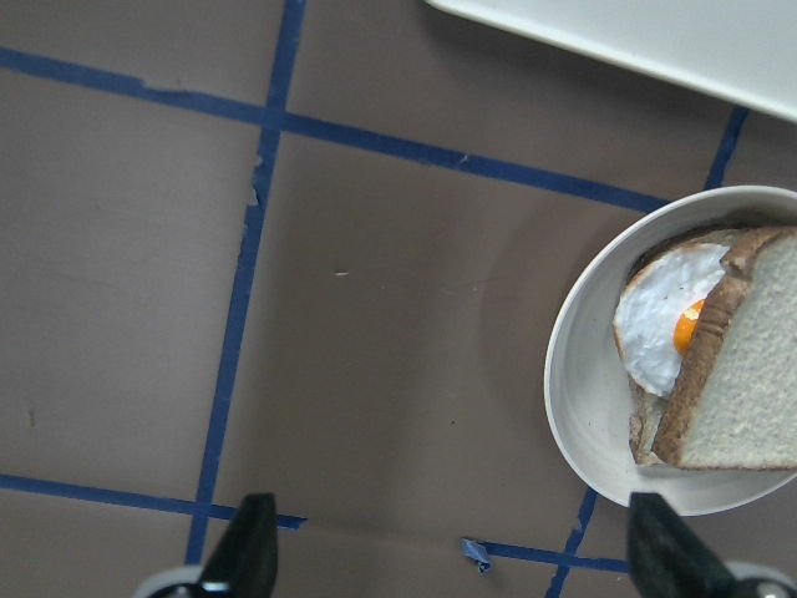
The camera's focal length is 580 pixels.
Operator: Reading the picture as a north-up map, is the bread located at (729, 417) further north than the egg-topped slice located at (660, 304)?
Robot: No.
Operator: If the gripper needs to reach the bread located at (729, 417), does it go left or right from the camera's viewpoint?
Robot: Right.
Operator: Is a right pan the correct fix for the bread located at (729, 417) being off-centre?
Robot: Yes.
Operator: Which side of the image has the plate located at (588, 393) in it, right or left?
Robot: Right.
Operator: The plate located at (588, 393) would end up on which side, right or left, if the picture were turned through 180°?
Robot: Left.
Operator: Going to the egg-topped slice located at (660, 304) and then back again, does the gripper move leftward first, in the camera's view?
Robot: No.
